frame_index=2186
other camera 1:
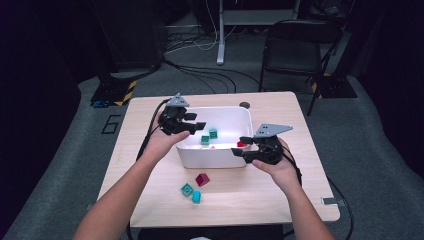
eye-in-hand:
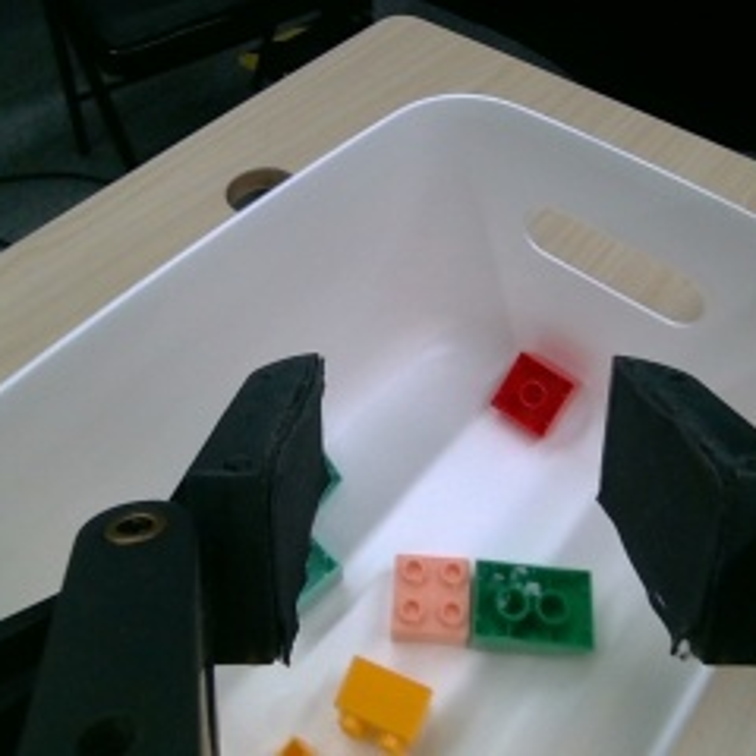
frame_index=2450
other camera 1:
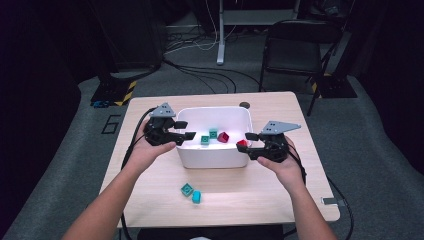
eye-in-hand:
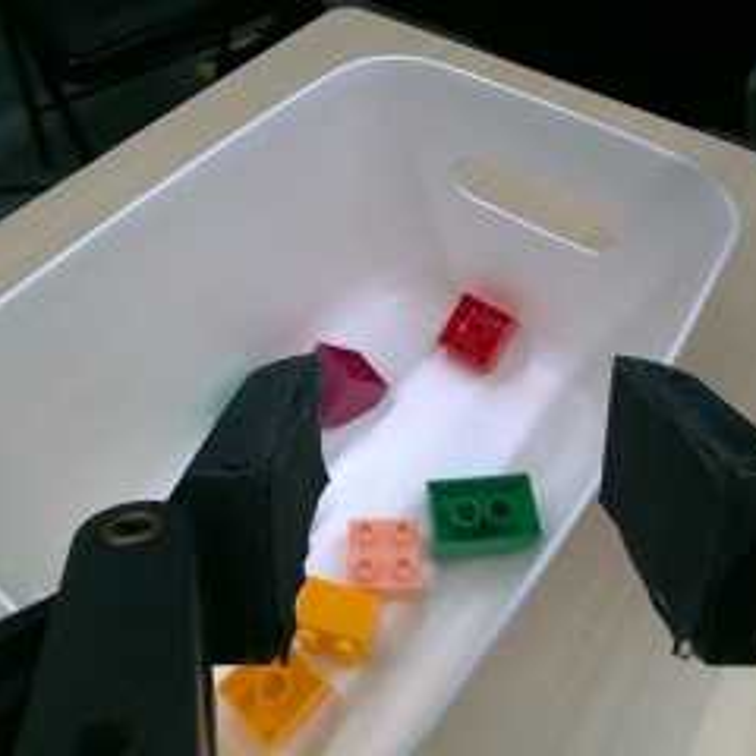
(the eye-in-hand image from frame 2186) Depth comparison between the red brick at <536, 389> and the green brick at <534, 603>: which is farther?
red brick
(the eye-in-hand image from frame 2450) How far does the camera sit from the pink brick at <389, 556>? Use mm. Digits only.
295
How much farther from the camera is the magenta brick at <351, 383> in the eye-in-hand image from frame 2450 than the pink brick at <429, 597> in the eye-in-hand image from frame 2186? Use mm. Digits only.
57
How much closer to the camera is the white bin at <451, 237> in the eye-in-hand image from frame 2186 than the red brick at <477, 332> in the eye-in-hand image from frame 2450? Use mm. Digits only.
49
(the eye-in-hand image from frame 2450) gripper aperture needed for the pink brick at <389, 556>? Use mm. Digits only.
31
